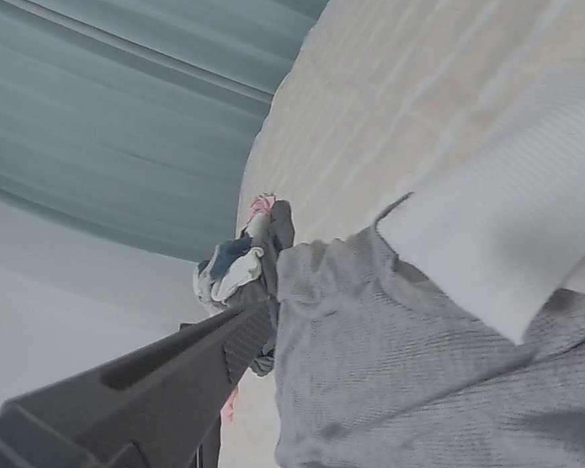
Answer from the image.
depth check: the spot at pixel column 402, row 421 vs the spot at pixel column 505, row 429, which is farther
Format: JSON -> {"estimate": "spot at pixel column 402, row 421"}
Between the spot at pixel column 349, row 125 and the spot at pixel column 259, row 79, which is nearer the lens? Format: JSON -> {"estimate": "spot at pixel column 349, row 125"}
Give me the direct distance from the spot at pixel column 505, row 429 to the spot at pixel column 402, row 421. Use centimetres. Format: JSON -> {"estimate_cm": 9.2}
